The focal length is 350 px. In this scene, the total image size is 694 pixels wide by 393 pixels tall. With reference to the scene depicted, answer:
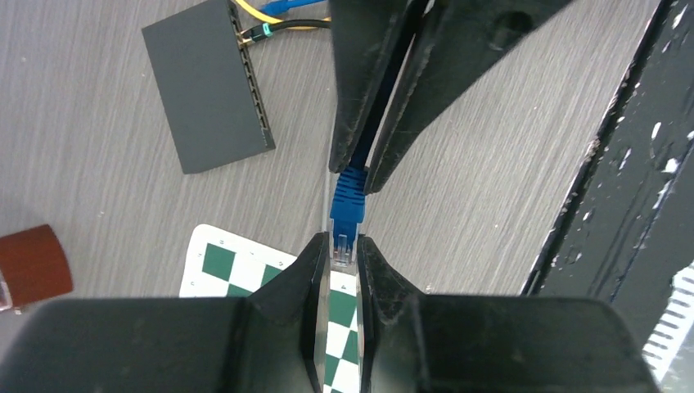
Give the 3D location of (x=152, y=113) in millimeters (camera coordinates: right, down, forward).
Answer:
(-223, -96, 403)

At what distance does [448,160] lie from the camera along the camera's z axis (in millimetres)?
345

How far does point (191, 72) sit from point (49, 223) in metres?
0.289

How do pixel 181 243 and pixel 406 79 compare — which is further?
pixel 181 243

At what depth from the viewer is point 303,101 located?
1.207 feet

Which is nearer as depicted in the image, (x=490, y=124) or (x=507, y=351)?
(x=507, y=351)

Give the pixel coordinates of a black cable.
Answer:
[288,24]

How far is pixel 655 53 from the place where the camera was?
0.303 meters

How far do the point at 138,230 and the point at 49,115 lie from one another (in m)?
0.183

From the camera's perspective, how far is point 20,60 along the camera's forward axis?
43.2 cm

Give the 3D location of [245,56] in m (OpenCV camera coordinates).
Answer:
(-0.105, -0.146, 0.365)

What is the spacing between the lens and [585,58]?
313mm

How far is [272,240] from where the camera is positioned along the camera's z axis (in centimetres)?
39.0

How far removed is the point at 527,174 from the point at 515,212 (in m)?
0.037

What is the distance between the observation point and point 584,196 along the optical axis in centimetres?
32.5

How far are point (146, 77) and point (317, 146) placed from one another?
218 mm

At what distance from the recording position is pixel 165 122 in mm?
401

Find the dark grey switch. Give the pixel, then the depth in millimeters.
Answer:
[209, 86], 359 millimeters

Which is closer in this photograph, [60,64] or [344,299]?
[344,299]

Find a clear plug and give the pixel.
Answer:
[343, 246]
